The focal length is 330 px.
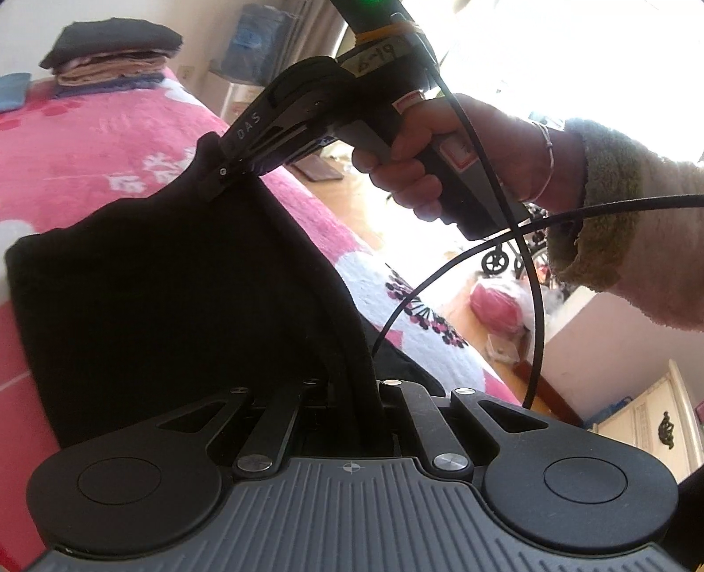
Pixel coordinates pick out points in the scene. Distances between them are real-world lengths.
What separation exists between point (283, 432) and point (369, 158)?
0.494ft

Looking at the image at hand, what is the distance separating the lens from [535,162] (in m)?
0.167

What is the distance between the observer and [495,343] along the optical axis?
1220mm

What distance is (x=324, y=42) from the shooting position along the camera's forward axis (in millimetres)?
1223

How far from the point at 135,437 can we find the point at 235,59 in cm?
164.6

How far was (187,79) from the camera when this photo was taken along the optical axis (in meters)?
1.269

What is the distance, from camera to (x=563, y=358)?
3.533 ft

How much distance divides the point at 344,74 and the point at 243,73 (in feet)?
4.948

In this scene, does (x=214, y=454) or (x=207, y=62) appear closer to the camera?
(x=214, y=454)

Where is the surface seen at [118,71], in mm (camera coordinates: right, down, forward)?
(-427, -394, 399)

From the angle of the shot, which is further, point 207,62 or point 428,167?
point 207,62

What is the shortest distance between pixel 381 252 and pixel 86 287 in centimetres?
132.1

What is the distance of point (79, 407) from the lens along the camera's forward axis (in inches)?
4.98

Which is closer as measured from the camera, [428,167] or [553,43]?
[428,167]

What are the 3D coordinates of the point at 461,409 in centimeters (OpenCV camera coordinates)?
(3.0, 3.4, 8.4)

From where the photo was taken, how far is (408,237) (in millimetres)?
1671

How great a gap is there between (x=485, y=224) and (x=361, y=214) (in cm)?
148.0

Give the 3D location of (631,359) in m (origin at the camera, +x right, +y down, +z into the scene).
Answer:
(1.029, 0.266, 0.882)

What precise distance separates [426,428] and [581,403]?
139.7 cm

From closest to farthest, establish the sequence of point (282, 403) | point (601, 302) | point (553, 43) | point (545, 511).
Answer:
point (545, 511), point (282, 403), point (601, 302), point (553, 43)

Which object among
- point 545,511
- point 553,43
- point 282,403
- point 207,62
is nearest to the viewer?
point 545,511

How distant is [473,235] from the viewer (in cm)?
18.2

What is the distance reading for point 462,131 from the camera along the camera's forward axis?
153mm
